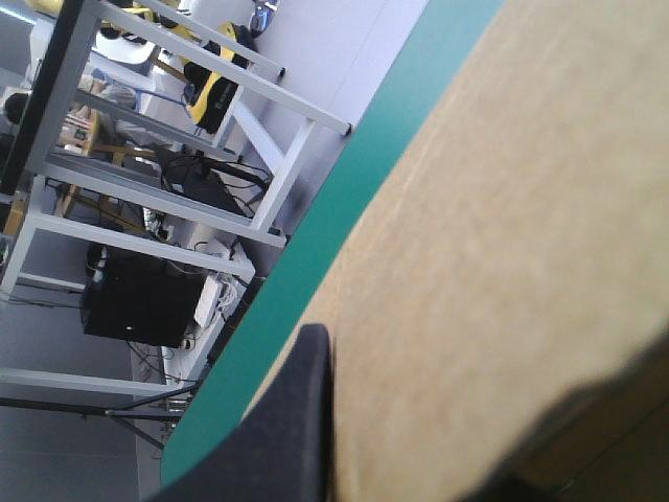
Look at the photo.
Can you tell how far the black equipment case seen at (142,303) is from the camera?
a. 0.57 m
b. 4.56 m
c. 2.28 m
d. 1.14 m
c
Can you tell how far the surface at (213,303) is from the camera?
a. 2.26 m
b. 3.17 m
a
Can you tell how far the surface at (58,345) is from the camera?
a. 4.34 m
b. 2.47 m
b
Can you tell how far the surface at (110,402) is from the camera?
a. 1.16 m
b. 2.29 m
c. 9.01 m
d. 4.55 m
b
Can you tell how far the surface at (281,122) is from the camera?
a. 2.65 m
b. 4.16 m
a
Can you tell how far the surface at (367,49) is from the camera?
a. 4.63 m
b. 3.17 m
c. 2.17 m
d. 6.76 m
c
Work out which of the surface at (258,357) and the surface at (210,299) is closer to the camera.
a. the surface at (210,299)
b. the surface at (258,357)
b
